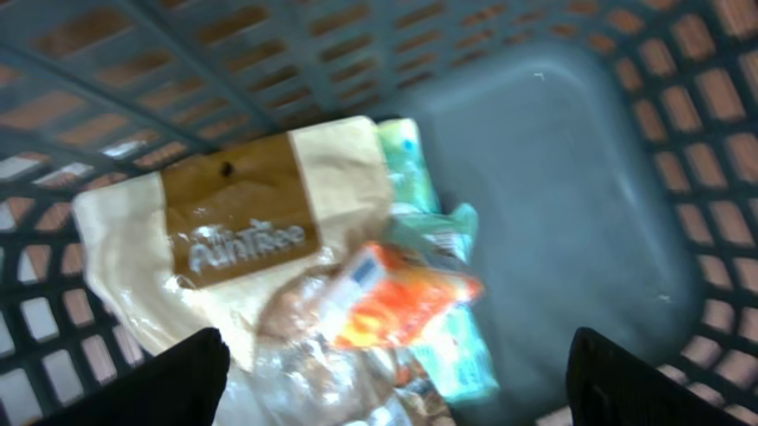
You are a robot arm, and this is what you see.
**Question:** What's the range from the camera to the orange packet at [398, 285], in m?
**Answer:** About 0.182 m

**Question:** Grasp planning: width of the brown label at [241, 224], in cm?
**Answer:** About 7.4 cm

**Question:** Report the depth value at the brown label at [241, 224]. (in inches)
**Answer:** About 7.8 in

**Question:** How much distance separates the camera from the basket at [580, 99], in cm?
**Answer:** About 26.6 cm

